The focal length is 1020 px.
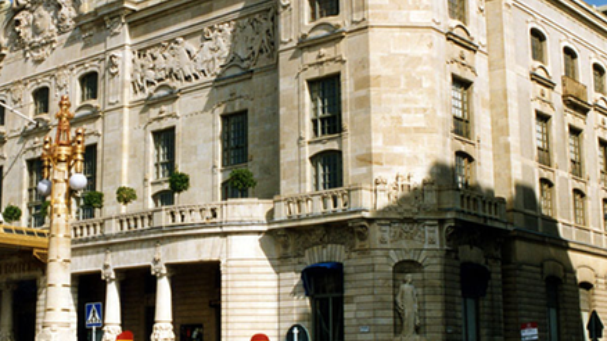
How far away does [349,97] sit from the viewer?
39639 mm

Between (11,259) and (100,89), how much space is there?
9.56m

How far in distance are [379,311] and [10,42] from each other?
30264mm

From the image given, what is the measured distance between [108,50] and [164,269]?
14528 millimetres

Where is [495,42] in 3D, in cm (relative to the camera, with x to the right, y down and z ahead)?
(823, -552, 4417)

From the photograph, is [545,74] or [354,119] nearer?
[354,119]

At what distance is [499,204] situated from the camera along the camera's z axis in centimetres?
4104

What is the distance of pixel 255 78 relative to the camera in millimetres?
44970

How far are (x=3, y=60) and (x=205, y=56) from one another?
16123mm

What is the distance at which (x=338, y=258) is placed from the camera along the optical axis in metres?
38.4

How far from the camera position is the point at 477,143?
42.0m

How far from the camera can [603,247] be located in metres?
49.2

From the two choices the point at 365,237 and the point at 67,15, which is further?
the point at 67,15

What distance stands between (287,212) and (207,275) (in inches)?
288

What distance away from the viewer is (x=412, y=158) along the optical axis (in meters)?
38.7

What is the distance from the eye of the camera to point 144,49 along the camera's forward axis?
49733 mm

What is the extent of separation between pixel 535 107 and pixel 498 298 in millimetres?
9406

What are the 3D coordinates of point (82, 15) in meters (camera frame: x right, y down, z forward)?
(-11.48, -8.03, 52.14)

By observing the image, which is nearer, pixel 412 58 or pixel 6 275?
pixel 412 58

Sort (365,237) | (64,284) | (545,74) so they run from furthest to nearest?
(545,74) > (365,237) > (64,284)

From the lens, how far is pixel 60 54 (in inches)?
2107

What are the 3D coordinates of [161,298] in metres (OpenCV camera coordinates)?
(-5.76, 5.19, 41.17)

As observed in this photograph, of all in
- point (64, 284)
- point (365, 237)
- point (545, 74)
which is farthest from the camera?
point (545, 74)
